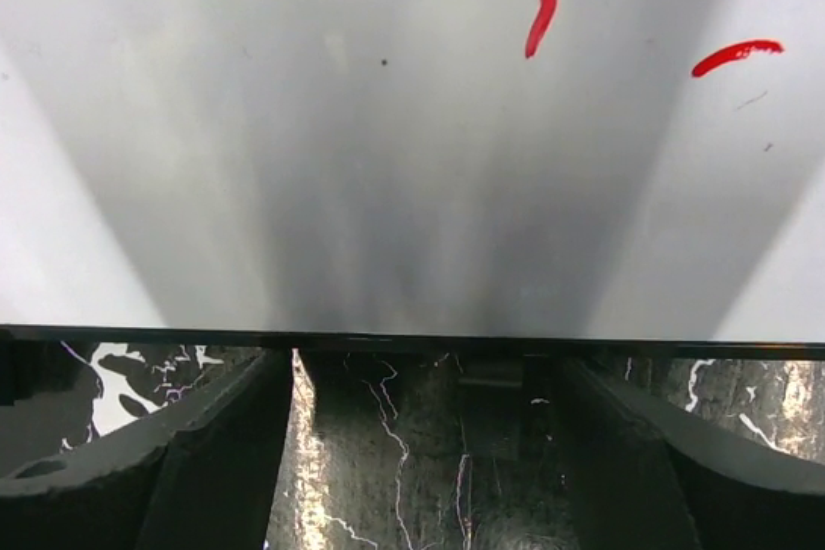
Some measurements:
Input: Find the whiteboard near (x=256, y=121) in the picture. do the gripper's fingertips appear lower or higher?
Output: lower
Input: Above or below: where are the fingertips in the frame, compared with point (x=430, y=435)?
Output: above
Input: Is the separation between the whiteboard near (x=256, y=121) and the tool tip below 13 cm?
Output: yes
